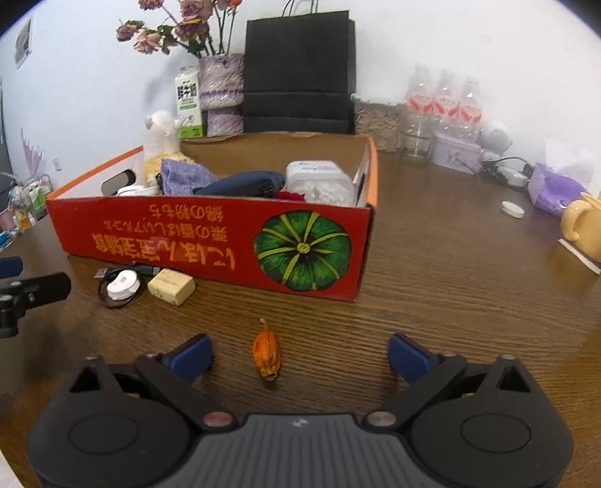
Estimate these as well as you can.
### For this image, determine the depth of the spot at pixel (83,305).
About 18.1 cm

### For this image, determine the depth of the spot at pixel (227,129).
About 63.6 cm

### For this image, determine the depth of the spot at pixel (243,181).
About 19.2 cm

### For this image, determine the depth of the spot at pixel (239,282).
About 19.8 cm

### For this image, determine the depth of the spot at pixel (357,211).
About 14.5 cm

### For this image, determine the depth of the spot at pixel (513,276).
About 21.1 cm

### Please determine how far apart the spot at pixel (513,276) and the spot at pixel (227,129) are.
About 68.6 cm

